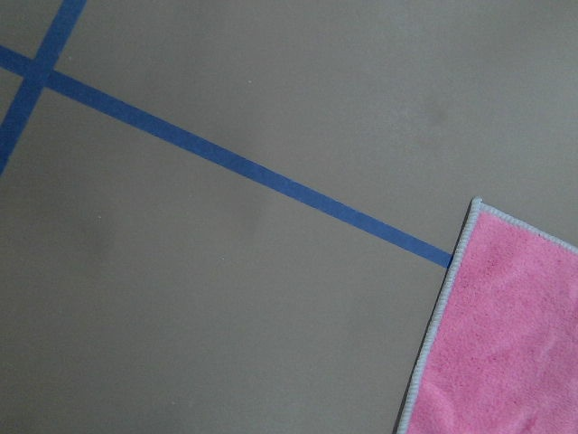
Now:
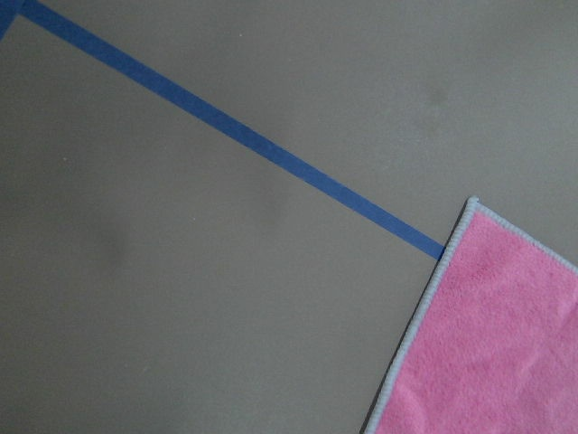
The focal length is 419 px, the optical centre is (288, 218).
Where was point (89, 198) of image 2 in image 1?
[122, 248]
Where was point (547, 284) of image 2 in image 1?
[557, 271]
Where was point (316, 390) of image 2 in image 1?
[349, 397]
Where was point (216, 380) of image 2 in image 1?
[256, 399]
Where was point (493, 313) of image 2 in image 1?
[507, 305]
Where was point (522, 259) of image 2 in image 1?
[530, 250]
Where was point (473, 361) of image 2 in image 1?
[493, 352]
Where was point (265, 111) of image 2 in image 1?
[273, 146]
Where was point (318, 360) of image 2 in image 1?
[347, 369]
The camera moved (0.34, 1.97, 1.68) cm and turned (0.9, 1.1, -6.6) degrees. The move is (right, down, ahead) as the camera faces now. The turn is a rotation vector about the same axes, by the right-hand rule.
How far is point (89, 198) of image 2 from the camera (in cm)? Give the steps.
In image 1: (122, 248)
Lens distortion: small
Without the rotation = (122, 248) rotated by (-0.9, -1.1, 6.6) degrees = (110, 235)
Shift in y = 235 - 198 = 37 px
Pixels from centre = 235 - 218 = 17 px
Depth = (focal length · move down - pixels from centre · move ahead) / shift = (419 · 1.97 - 17 · 1.68) / 37 = (825.43 - 28.56) / 37 = 796.87 / 37 = 21.5 cm
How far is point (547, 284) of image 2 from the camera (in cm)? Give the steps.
In image 1: (557, 271)
Lens distortion: small
Without the rotation = (557, 271) rotated by (-0.9, -1.1, 6.6) degrees = (538, 307)
Shift in y = 307 - 284 = 23 px
Pixels from centre = 307 - 218 = 89 px
Depth = (focal length · move down - pixels from centre · move ahead) / shift = (419 · 1.97 - 89 · 1.68) / 23 = (825.43 - 149.52) / 23 = 675.91 / 23 = 29.4 cm
